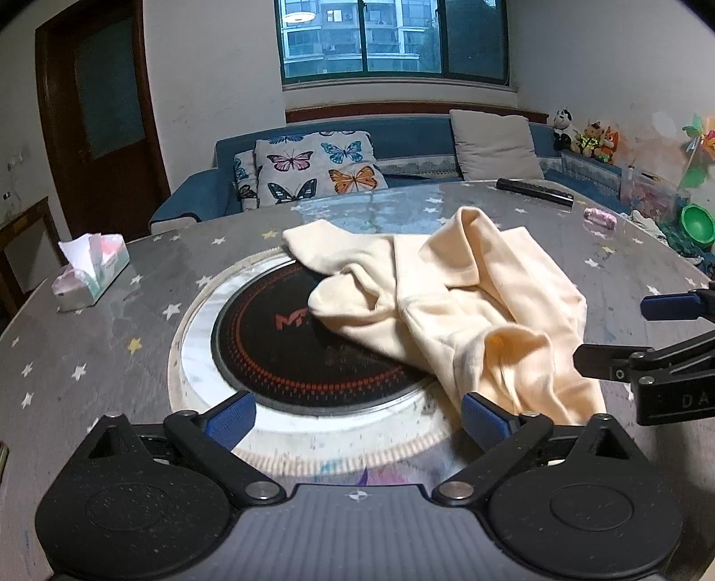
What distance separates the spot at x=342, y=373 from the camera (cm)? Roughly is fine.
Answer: 25cm
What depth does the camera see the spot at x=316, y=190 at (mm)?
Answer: 1401mm
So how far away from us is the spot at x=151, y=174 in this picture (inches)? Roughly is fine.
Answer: 66in
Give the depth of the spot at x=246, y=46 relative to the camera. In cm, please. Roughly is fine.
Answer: 134cm
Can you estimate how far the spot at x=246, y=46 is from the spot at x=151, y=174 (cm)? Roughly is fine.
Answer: 98cm
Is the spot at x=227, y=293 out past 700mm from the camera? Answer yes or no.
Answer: No
